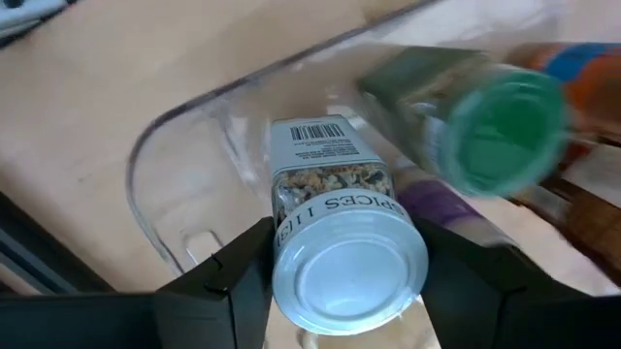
EE-frame delta to the green-lidded jar = 0.039 metres right, 0.040 metres up and 0.005 metres forward.
